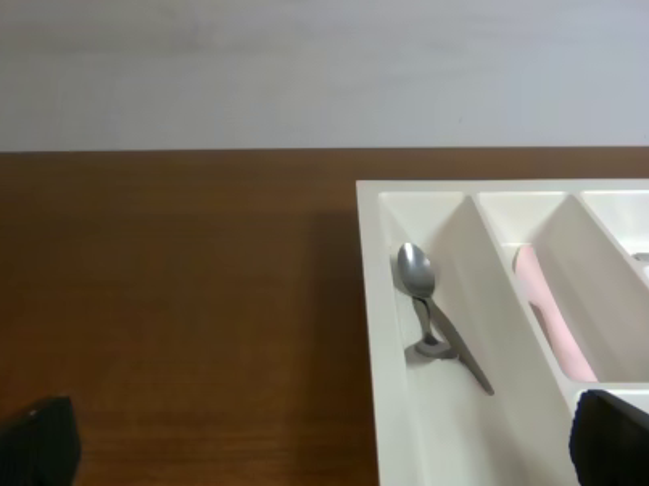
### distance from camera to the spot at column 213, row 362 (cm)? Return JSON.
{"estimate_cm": 33.4}

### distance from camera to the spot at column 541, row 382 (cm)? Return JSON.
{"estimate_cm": 27.0}

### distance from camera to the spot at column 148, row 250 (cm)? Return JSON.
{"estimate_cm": 44.3}

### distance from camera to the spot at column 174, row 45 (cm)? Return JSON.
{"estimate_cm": 55.5}

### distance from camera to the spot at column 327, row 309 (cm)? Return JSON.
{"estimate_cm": 37.4}

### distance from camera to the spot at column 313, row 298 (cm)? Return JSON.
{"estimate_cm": 38.4}

